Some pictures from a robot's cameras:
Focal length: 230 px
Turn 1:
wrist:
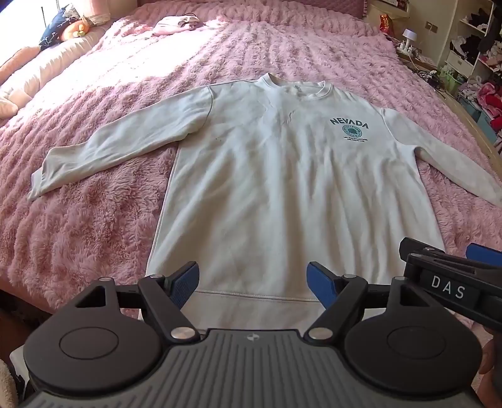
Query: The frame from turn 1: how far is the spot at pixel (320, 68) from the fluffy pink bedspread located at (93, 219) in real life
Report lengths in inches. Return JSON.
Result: {"result_in": 31}
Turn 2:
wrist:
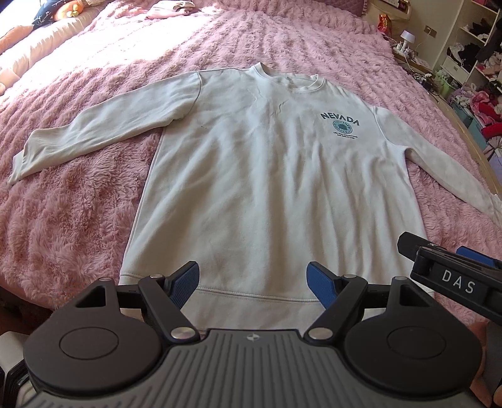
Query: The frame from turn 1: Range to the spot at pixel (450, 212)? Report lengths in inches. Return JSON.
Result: {"result_in": 14}
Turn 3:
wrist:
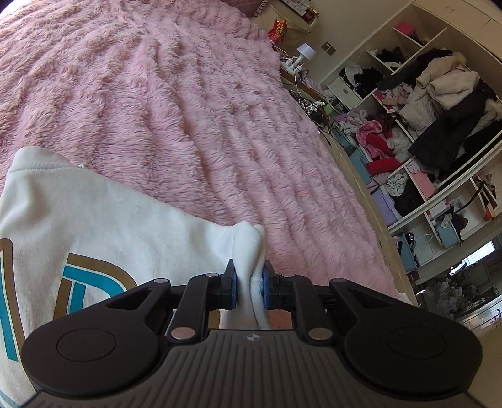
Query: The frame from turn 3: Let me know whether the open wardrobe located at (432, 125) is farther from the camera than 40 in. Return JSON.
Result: {"result": true}
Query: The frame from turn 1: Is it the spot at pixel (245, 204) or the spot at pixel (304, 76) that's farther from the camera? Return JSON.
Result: {"result": "spot at pixel (304, 76)"}
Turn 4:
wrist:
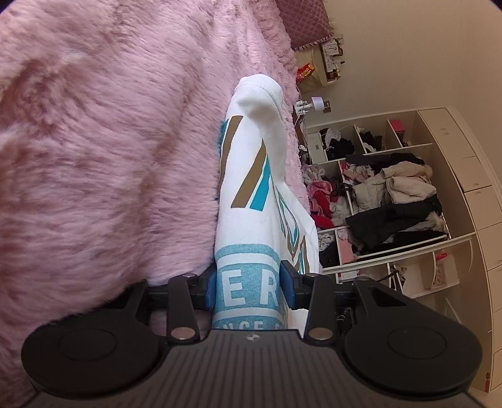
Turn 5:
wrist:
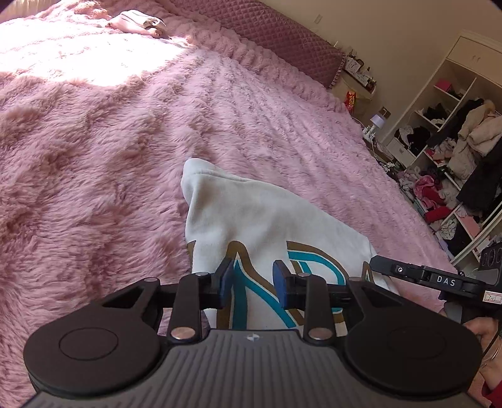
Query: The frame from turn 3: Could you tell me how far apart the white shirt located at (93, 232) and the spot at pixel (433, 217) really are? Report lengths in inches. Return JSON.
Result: {"result_in": 77}
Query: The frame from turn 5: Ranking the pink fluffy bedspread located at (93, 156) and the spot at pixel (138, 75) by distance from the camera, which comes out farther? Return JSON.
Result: {"result": "spot at pixel (138, 75)"}
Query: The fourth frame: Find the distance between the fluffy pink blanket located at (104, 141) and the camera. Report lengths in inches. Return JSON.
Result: {"result_in": 2}
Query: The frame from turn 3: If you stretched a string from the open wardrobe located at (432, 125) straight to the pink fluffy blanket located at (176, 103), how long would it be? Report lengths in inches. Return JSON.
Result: {"result_in": 74}
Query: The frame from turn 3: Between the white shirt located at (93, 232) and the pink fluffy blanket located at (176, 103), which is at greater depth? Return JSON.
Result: {"result": "pink fluffy blanket"}
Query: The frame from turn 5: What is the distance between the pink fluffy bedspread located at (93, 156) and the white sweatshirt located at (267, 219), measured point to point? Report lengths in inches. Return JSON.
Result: {"result_in": 6}
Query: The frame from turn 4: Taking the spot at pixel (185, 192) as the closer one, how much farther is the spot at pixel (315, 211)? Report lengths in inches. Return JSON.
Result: {"result_in": 83}
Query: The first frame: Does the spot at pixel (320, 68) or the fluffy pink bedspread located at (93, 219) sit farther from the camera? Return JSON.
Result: {"result": "spot at pixel (320, 68)"}
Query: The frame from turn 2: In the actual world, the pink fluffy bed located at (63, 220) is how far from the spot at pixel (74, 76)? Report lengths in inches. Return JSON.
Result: {"result_in": 21}
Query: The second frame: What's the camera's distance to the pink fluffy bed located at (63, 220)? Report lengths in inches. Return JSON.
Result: {"result_in": 11}
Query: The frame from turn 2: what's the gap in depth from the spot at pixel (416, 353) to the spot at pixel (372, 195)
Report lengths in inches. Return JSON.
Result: {"result_in": 13}
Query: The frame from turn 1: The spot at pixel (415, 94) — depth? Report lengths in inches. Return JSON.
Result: {"result_in": 26}
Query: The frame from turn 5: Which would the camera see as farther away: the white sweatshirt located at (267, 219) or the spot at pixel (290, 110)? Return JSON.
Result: {"result": "spot at pixel (290, 110)"}
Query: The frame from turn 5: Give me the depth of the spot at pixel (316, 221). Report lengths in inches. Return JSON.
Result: {"result_in": 10}
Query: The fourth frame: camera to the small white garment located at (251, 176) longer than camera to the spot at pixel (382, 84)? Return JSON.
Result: {"result": false}
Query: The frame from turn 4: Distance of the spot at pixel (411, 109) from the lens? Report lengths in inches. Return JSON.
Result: {"result_in": 87}
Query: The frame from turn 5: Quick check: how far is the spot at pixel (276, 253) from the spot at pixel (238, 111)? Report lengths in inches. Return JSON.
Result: {"result_in": 14}
